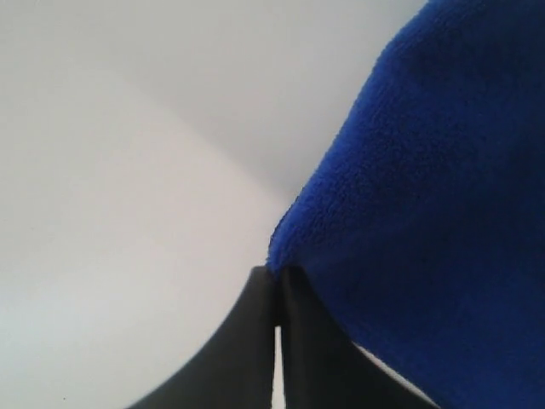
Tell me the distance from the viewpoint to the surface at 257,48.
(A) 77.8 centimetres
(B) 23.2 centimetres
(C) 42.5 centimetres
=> (B)
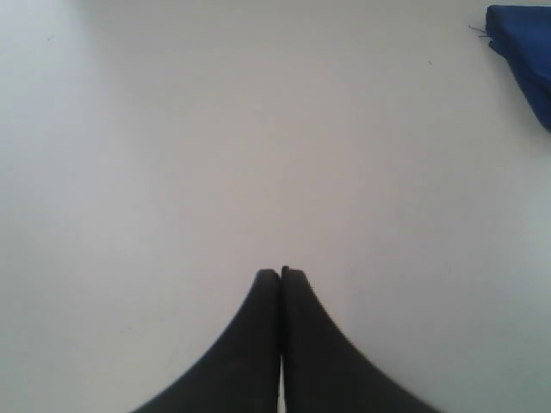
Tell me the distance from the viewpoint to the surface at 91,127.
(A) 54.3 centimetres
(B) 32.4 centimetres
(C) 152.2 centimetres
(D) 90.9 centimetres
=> (B)
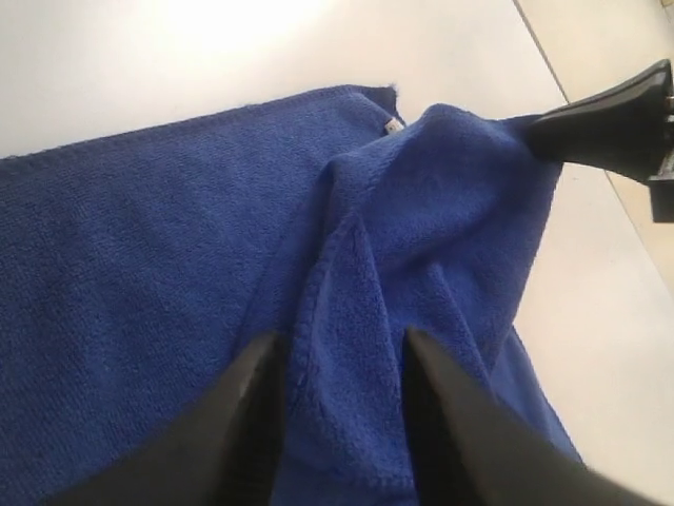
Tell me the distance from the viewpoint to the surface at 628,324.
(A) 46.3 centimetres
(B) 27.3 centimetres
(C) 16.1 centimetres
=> (A)
